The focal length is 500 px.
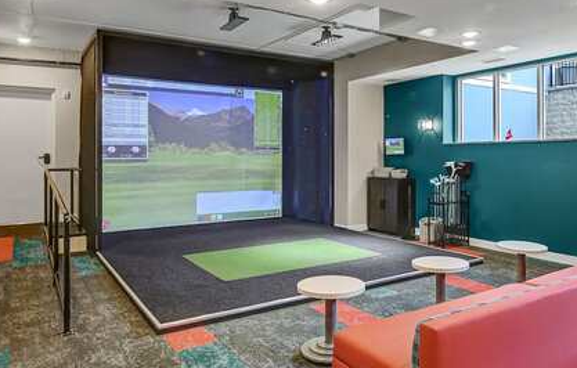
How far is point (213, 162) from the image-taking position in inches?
344

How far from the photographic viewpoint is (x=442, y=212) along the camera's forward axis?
7.24 metres

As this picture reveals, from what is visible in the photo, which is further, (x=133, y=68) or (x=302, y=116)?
(x=302, y=116)

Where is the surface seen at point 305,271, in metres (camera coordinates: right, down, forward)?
(0.18, 0.93, 5.21)

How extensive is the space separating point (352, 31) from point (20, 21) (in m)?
4.17

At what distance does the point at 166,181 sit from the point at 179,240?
1351mm

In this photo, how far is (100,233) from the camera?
6703mm

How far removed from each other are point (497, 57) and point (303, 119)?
3.93m

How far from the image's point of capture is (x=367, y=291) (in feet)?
15.0

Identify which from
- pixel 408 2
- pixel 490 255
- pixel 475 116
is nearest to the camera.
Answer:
pixel 408 2

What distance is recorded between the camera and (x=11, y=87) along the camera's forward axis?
8.25 metres

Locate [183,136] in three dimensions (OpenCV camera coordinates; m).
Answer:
(-1.70, -0.77, 8.51)

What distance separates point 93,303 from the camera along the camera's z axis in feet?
14.6

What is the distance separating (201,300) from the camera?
4.32m

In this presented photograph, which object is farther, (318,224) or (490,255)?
(318,224)

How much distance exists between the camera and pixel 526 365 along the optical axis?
195 cm

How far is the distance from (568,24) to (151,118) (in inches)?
239

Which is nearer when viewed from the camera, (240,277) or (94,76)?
(240,277)

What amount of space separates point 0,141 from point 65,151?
0.93 meters

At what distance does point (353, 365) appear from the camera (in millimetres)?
2168

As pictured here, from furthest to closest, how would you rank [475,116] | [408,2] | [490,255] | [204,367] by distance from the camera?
1. [475,116]
2. [490,255]
3. [408,2]
4. [204,367]

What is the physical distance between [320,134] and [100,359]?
620 cm

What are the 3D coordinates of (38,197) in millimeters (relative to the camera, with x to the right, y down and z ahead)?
(-4048, 238, 8652)
